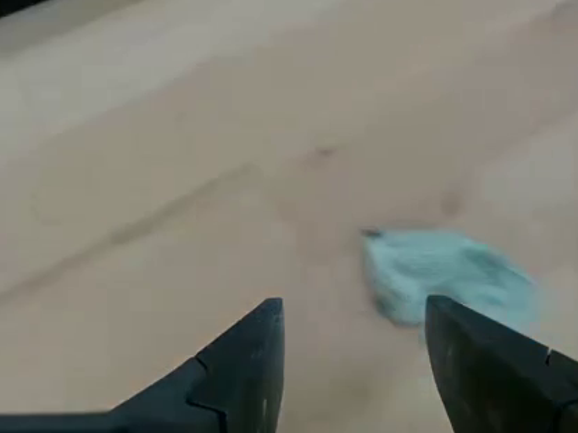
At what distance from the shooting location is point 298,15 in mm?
202

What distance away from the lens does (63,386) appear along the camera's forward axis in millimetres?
140

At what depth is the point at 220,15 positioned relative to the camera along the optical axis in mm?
201

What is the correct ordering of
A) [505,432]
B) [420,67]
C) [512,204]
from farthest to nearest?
1. [420,67]
2. [512,204]
3. [505,432]

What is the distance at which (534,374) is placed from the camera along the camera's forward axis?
6.4cm

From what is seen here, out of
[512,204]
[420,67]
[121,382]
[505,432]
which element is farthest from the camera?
[420,67]

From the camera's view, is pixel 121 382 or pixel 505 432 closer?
pixel 505 432

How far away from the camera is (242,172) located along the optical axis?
0.17m

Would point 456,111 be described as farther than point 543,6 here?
No

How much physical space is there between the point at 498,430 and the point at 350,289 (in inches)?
3.29

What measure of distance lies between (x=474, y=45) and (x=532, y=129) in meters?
0.05

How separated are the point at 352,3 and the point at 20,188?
0.517ft

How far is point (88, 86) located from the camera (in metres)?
0.19

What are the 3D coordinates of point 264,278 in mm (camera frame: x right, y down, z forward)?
(-8, 21, 154)

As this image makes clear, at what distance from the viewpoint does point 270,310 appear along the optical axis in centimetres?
9.7

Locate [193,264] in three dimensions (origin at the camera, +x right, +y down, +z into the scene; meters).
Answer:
(-0.033, 0.017, 0.156)

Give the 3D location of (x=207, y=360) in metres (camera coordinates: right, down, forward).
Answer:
(-0.013, 0.023, 0.072)

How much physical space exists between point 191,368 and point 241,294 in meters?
0.08

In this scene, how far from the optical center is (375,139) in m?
0.18

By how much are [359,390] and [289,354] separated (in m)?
0.03

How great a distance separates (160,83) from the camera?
0.19m

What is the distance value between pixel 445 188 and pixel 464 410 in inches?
3.99

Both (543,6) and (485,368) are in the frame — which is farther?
(543,6)
